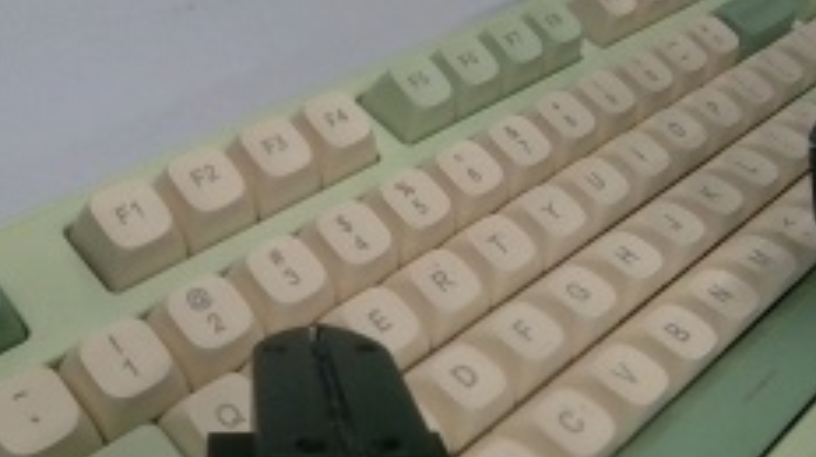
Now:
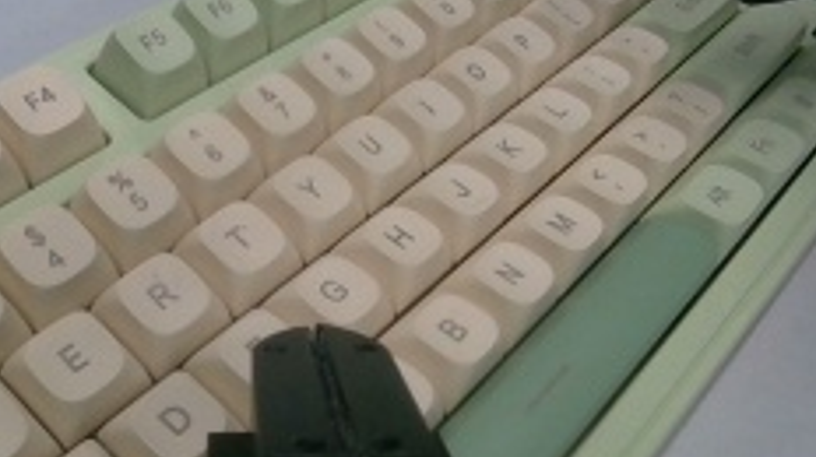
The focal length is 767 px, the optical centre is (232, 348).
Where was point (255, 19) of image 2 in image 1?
[495, 70]
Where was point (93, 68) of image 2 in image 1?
[362, 101]
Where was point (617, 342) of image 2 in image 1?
[812, 358]
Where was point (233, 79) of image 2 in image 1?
[474, 118]
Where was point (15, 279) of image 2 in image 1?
[330, 255]
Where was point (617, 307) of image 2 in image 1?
[810, 330]
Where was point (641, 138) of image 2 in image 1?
out of view
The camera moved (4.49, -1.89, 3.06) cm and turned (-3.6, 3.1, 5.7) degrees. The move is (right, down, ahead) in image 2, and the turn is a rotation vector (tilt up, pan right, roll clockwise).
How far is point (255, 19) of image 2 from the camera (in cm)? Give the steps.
Same point in image 1: (495, 70)
Lens distortion: small
With the camera's turn undone = (495, 70) rotated by (3.6, -3.1, -5.7) degrees = (424, -4)
Disparity in x = 424 - 255 = 169 px
Pixels from centre = 424 - 232 = 192 px
Depth = (focal length * move right - pixels from centre * move ahead) / disparity = (767 * 4.49 - 192 * 3.06) / 169 = (3443.83 - 587.52) / 169 = 2856.31 / 169 = 16.9 cm
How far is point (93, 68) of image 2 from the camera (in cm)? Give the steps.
Same point in image 1: (362, 101)
Lens distortion: small
With the camera's turn undone = (362, 101) rotated by (3.6, -3.1, -5.7) degrees = (294, 39)
Disparity in x = 294 - 93 = 201 px
Pixels from centre = 294 - 232 = 62 px
Depth = (focal length * move right - pixels from centre * move ahead) / disparity = (767 * 4.49 - 62 * 3.06) / 201 = (3443.83 - 189.72) / 201 = 3254.11 / 201 = 16.2 cm
